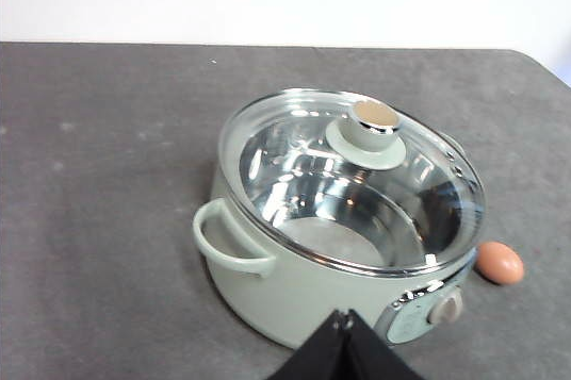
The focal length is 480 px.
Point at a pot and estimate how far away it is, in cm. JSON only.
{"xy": [313, 282], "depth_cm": 34.9}
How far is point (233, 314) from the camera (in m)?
0.44
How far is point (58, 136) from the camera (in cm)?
54.1
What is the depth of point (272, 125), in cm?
45.5
